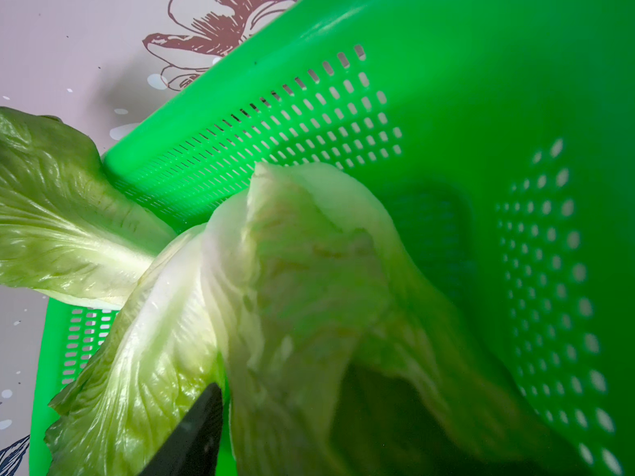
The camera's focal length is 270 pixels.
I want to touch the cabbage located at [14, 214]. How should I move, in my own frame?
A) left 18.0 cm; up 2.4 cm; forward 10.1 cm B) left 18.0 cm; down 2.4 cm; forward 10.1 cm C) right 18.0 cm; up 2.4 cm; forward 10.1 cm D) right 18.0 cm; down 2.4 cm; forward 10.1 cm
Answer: A
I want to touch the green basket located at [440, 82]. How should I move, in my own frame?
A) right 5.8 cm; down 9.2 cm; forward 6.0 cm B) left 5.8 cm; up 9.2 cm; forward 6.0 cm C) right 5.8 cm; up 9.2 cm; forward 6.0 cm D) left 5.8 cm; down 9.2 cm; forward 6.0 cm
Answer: C
